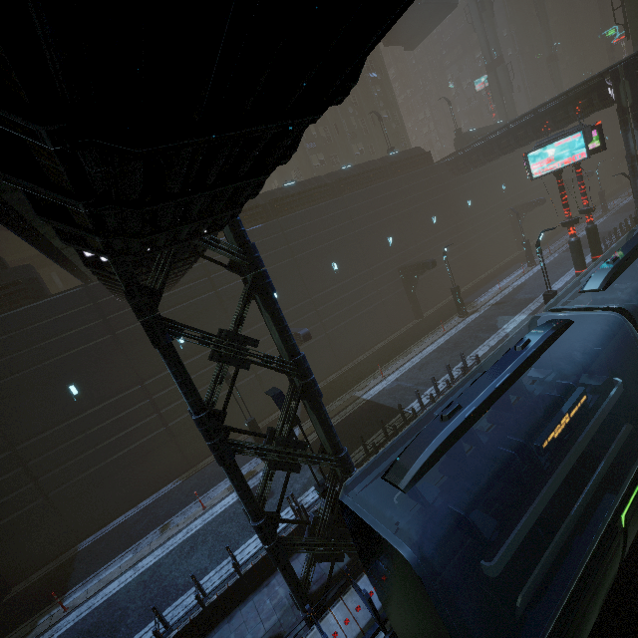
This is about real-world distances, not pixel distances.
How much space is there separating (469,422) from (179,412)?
681 inches

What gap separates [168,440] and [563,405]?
19.0 metres

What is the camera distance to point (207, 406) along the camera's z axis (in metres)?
7.78

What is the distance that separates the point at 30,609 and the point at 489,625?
714 inches

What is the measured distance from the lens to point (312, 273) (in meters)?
23.5

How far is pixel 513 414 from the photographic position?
7.77 metres

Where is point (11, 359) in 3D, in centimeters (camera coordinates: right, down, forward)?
(-1472, 193, 1527)

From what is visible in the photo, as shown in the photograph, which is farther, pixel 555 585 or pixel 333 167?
pixel 333 167

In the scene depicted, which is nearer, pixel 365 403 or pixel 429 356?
pixel 365 403

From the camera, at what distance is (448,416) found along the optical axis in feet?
19.7

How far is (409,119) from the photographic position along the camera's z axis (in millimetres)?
74312

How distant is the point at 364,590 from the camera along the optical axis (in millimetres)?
7523

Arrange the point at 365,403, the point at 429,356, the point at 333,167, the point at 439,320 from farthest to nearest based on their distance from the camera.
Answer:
the point at 333,167 → the point at 439,320 → the point at 429,356 → the point at 365,403

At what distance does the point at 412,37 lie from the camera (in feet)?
115

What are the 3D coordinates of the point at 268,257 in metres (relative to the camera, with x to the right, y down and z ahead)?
(-3.42, -4.16, 21.66)

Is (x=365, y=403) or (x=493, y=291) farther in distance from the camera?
(x=493, y=291)

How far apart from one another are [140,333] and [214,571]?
481 inches

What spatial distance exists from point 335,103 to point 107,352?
1862 cm

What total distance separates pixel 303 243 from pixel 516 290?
17.1 meters

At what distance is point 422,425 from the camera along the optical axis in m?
13.8

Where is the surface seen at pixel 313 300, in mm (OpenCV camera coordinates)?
(-402, -1351, 23375)

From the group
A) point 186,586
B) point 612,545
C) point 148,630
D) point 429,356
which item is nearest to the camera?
point 612,545

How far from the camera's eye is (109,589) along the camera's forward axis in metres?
12.6
